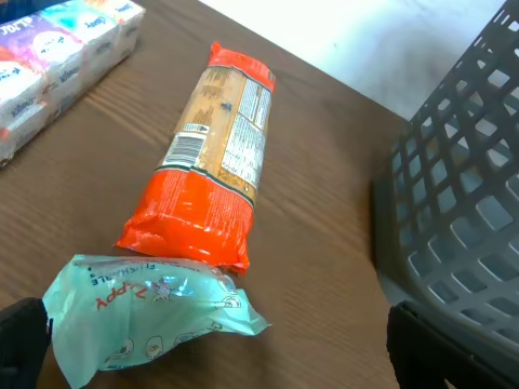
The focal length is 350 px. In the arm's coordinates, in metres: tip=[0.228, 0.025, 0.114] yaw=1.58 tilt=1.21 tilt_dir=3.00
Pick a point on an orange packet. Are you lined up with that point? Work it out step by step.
Orange packet: at (210, 162)
Spot straight below the gripper: below the picture
Error right in the picture: about 0.032 m
Error up in the picture: about 0.168 m
Picture right, in the arm's axes = (cos(yaw), sin(yaw)) = (cos(1.58), sin(1.58)) = (-0.009, 1.000)
Picture up, in the arm's axes = (-sin(yaw), cos(yaw)) = (-1.000, -0.009)
Move = error right * picture right + error up * picture up = 0.032 * (-0.009, 1.000) + 0.168 * (-1.000, -0.009) = (-0.168, 0.030) m
Target = tip + move = (0.228, 0.025) + (-0.168, 0.030) = (0.060, 0.055) m
Distance to move = sqrt((-0.168)^2 + 0.030^2) = 0.171 m
Lined up (within 0.02 m)? 0.171 >= 0.02, so no
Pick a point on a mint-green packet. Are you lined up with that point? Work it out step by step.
Mint-green packet: at (156, 314)
Spot straight below the gripper: below the picture
Error right in the picture: about 0.002 m
Error up in the picture: about 0.036 m
Picture right, in the arm's axes = (cos(yaw), sin(yaw)) = (cos(1.58), sin(1.58)) = (-0.009, 1.000)
Picture up, in the arm's axes = (-sin(yaw), cos(yaw)) = (-1.000, -0.009)
Move = error right * picture right + error up * picture up = 0.002 * (-0.009, 1.000) + 0.036 * (-1.000, -0.009) = (-0.036, 0.002) m
Target = tip + move = (0.228, 0.025) + (-0.036, 0.002) = (0.192, 0.027) m
Distance to move = sqrt((-0.036)^2 + 0.002^2) = 0.036 m
Lined up (within 0.02 m)? 0.036 >= 0.02, so no
